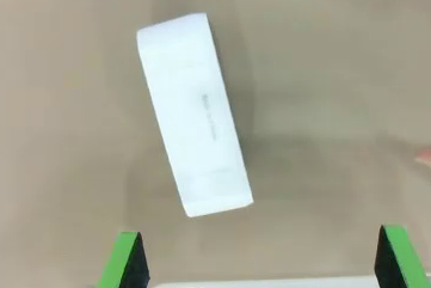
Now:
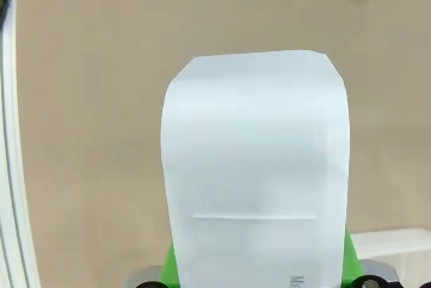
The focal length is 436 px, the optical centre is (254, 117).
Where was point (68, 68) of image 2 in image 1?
[0, 40]
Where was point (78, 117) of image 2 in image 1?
[10, 103]
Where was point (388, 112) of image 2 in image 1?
[417, 125]
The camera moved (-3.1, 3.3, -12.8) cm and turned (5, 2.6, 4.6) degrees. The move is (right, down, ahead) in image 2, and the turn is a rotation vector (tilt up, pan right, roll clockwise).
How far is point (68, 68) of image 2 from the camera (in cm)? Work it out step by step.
In image 1: (0, 40)
Lens distortion: too large to triangulate
Depth ≈ 44.3 cm
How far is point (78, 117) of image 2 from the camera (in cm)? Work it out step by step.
In image 1: (10, 103)
Lens distortion: too large to triangulate
Depth ≈ 44.9 cm
